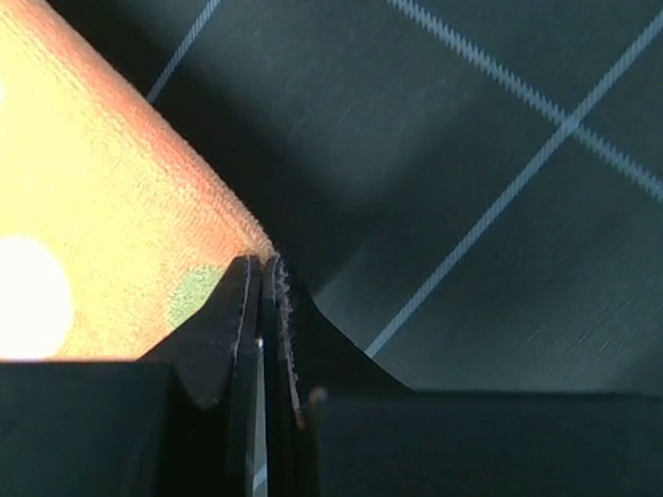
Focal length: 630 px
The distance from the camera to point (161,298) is 18.0 centimeters.
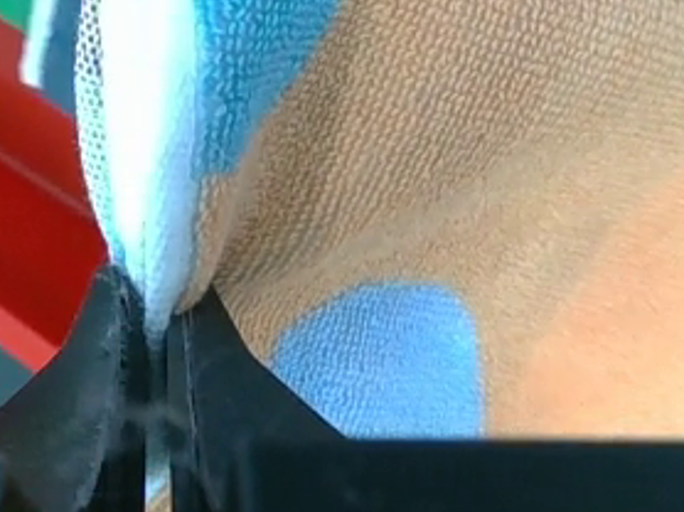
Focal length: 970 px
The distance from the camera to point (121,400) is 9.3 centimeters.
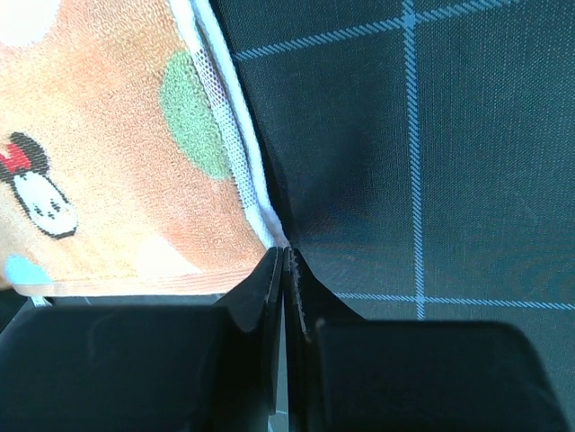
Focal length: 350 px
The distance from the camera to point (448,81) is 10.8 centimeters.
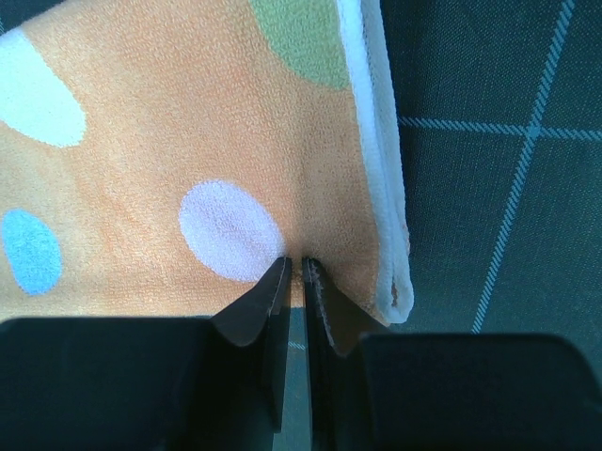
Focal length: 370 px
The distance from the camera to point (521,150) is 11.4 centimeters.
